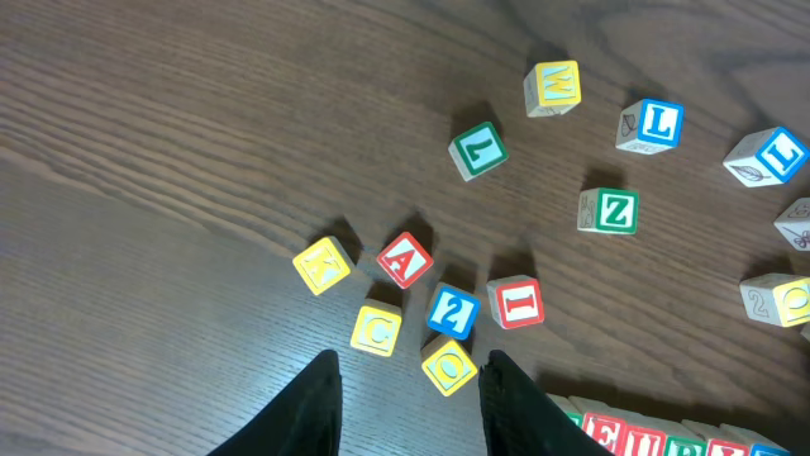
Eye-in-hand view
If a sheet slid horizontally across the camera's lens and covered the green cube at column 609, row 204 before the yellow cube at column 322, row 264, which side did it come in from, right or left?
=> Right
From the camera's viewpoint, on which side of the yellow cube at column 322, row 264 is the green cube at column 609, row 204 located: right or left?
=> Right
